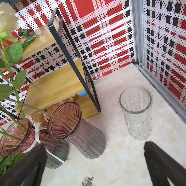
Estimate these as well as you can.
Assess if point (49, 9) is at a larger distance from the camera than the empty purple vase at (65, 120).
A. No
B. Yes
B.
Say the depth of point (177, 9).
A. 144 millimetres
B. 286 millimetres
B.
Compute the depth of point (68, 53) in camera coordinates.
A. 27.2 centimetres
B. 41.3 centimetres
A.
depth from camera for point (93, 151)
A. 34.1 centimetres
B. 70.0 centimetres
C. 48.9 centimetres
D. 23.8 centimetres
A.
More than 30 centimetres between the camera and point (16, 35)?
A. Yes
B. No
A.
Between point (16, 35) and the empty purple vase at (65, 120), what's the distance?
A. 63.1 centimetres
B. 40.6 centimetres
B.
